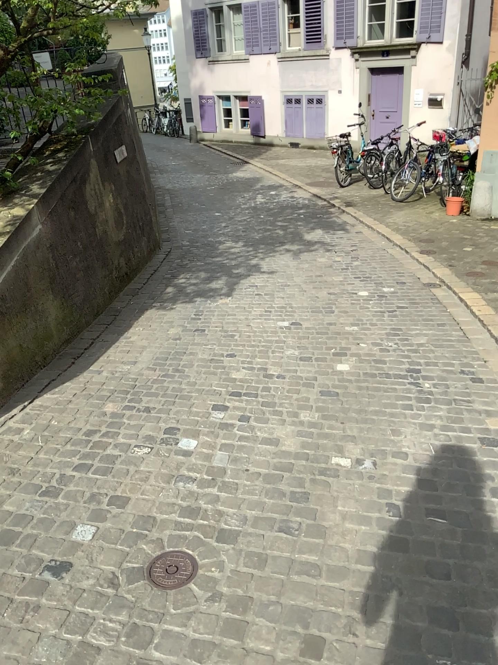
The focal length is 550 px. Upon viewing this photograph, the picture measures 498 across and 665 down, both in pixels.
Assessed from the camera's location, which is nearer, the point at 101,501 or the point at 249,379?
the point at 101,501

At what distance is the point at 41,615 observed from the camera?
180cm

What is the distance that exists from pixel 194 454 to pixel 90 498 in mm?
535

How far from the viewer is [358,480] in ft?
8.16

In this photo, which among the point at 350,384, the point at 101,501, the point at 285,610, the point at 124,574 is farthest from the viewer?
the point at 350,384

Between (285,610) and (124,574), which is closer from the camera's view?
(285,610)

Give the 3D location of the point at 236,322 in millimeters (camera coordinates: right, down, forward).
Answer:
(-96, -25, 4477)

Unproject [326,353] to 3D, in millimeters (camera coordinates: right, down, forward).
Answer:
(553, 196, 3855)

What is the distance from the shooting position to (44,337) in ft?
12.0

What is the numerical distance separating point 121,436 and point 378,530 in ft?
4.45

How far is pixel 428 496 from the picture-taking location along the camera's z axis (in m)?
2.38

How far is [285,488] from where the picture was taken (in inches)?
95.9

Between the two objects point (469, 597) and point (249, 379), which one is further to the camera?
point (249, 379)

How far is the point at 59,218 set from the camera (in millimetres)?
4129

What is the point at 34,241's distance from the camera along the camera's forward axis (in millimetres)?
3623

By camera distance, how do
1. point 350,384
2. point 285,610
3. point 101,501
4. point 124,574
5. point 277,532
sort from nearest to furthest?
point 285,610 → point 124,574 → point 277,532 → point 101,501 → point 350,384

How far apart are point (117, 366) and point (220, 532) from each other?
177cm

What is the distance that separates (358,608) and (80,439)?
1.61 meters

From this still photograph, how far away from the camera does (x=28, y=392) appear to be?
3.29 meters

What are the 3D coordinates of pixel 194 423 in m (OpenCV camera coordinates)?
(-0.29, 0.53, 2.96)

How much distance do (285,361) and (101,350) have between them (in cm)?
132

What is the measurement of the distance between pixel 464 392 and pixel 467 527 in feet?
4.18

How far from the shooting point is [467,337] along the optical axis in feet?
13.7
